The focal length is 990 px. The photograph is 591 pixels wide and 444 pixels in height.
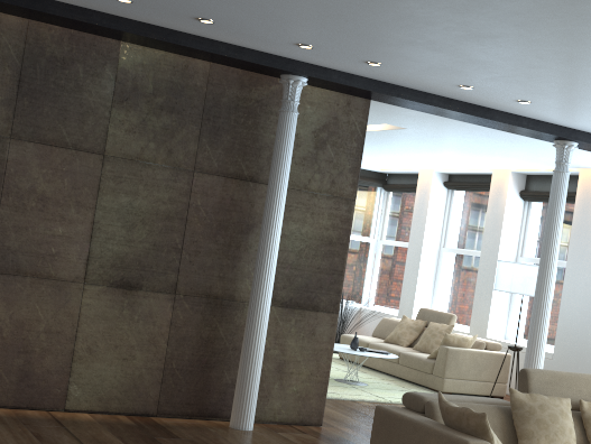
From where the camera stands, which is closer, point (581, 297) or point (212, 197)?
point (212, 197)

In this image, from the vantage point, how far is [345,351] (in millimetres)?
11521

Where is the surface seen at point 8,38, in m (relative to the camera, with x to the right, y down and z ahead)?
(-2.11, -1.35, 7.32)

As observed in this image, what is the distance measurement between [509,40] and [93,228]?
3.45 metres

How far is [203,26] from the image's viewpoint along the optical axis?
7.17 m

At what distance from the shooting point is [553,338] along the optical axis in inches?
514

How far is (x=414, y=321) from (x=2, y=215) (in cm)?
760

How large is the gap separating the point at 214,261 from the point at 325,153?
137 centimetres

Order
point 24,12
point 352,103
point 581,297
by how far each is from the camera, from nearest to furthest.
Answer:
point 24,12 < point 352,103 < point 581,297

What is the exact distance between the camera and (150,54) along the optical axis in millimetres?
7824

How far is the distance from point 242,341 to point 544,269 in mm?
3051

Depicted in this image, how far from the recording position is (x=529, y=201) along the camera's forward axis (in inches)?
543

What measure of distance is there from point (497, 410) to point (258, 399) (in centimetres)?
252

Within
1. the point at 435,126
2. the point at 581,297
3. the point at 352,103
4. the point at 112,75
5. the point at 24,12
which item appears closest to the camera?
the point at 24,12

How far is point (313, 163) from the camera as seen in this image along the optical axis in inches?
336

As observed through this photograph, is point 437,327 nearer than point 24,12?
No

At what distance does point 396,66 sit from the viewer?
759 cm

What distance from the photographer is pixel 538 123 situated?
9.08 metres

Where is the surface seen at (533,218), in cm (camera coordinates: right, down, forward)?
(330, -5, 1380)

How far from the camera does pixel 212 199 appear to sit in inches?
320

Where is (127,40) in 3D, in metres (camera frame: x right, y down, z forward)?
(-1.29, -1.39, 7.63)

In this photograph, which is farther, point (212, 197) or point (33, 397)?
point (212, 197)

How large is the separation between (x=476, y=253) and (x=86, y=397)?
8266mm
